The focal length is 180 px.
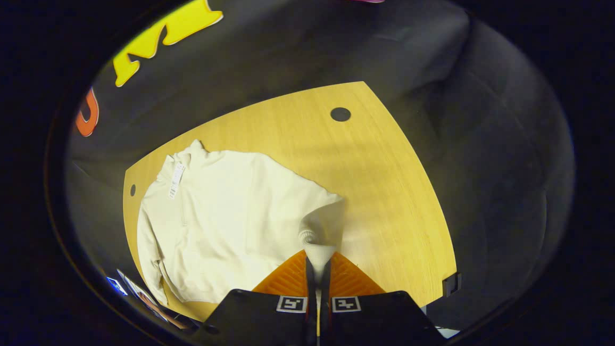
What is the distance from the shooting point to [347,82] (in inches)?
19.32

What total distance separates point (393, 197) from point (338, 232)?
0.491ft

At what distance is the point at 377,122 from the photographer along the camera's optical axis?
421 millimetres

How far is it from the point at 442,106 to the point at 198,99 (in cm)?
90.0

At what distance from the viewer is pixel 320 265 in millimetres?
112

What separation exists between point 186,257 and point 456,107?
1.046 metres

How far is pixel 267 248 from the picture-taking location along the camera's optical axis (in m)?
0.315

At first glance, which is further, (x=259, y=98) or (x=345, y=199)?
(x=259, y=98)

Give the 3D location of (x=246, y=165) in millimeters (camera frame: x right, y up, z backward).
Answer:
(-147, 20, -396)

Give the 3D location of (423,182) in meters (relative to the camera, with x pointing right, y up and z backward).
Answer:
(0.273, -0.023, -0.339)

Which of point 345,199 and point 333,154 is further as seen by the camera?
point 333,154

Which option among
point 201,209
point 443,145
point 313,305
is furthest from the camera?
point 443,145

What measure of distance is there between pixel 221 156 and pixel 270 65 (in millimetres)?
309

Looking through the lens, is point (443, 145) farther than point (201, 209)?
Yes

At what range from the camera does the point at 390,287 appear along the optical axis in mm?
253

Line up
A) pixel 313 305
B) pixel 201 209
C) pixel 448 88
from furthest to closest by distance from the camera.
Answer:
pixel 448 88 → pixel 201 209 → pixel 313 305

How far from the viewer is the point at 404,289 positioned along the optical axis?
24.4 cm

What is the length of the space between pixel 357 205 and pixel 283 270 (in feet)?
0.873

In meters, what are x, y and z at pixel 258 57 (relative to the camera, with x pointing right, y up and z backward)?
(-0.132, 0.336, -0.334)

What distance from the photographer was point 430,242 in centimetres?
28.1

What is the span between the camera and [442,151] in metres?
0.587

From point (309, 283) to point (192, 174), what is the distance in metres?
0.472

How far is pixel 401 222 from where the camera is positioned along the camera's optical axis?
12.27 inches
